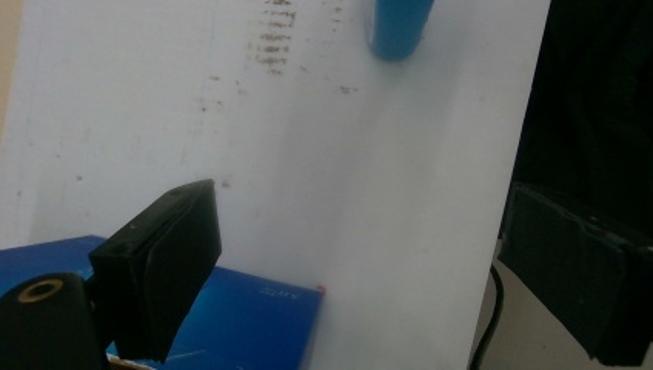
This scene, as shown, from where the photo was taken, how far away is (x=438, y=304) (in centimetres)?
30.5

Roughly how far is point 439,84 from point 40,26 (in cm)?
40.1

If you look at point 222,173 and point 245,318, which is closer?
point 245,318

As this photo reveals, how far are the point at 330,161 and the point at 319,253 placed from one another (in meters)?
0.087

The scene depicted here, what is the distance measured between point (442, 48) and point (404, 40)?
0.191ft

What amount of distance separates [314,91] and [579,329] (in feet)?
0.908

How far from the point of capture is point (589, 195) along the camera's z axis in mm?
389

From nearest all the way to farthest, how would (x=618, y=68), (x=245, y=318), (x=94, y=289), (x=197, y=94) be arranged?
(x=94, y=289) → (x=245, y=318) → (x=197, y=94) → (x=618, y=68)

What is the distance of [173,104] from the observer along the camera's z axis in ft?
1.070

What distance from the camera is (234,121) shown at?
32.0 centimetres

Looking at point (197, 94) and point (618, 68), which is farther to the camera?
point (618, 68)

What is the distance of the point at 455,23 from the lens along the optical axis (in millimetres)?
300

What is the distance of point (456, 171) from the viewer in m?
0.302

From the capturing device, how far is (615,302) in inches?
2.46

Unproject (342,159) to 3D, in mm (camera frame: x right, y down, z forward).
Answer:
(15, -24, 311)

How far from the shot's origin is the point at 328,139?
12.28 inches

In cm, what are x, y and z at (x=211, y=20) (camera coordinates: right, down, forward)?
(-11.1, -15.9, 32.1)

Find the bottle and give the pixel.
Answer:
(396, 26)
